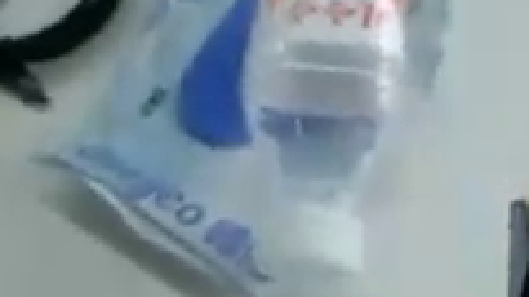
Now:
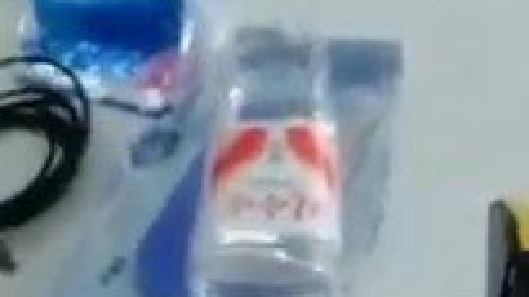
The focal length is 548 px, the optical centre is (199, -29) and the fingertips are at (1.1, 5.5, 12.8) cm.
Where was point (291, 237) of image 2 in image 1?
[356, 47]
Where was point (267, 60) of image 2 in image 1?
out of view
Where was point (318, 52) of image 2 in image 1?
out of view
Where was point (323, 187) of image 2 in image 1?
[389, 0]
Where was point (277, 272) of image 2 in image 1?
[336, 90]
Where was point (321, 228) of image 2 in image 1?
[386, 40]
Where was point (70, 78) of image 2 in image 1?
out of view
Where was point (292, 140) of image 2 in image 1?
out of view
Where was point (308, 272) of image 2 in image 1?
[370, 88]
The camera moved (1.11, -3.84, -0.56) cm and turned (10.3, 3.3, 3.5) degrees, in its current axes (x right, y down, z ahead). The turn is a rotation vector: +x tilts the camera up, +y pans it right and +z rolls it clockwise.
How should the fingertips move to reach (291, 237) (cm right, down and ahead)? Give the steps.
Same point in image 1: (356, 47)
Lens distortion: too large to triangulate
Depth ≈ 16.3 cm
Right of the camera ≈ 3.0 cm
Down from the camera ≈ 8.7 cm
From the fingertips = (right, down, depth) - fingertips = (3.0, 8.7, 16.3) - (1.1, 5.5, 12.8) = (1.9, 3.2, 3.5) cm
Would the fingertips close on that exact spot? no
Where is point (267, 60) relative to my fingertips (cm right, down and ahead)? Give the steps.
Same point in image 1: out of view, so can't triangulate
Depth ≈ 28.7 cm
Right of the camera = (x - centre x) · depth / focal length = (267 - 199) · 28.7 / 548 = 3.6 cm
Down from the camera = (y - centre y) · depth / focal length = (60 - (-29)) · 28.7 / 548 = 4.7 cm
From the fingertips = (right, down, depth) - fingertips = (3.6, 4.7, 28.7) - (1.1, 5.5, 12.8) = (2.5, -0.8, 15.9) cm
Would the fingertips close on that exact spot? no
